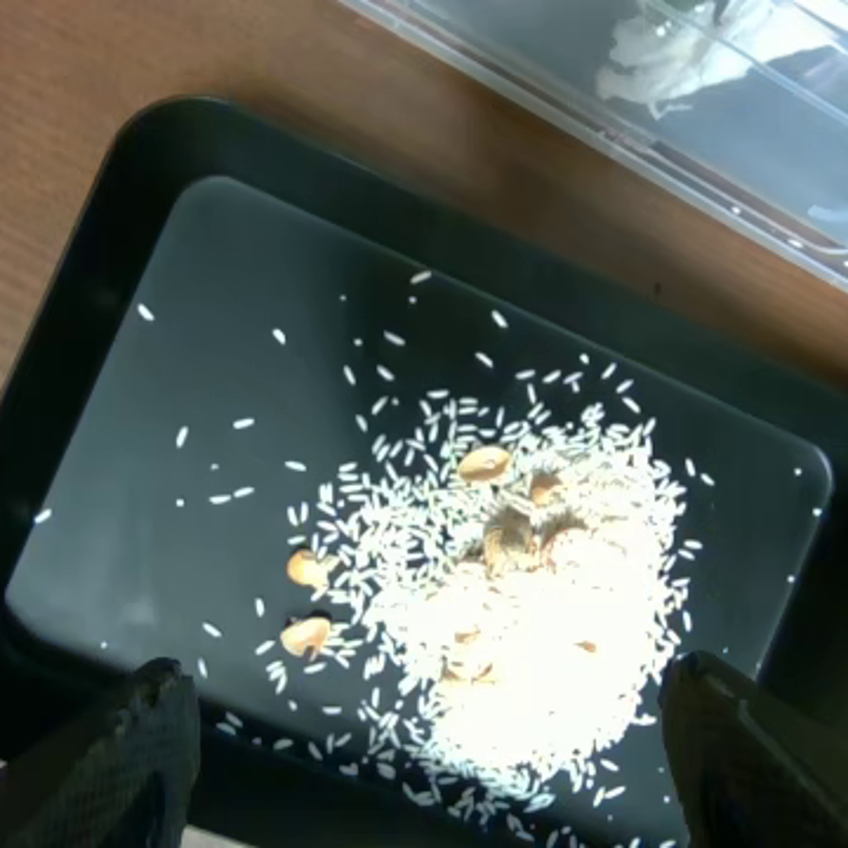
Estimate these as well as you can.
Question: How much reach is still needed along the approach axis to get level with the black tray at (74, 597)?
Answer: Around 0.120 meters to go.

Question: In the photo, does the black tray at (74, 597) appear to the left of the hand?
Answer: Yes

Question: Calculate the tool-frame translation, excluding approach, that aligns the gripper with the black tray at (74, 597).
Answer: Move 0.109 meters to the left and 0.082 meters down.

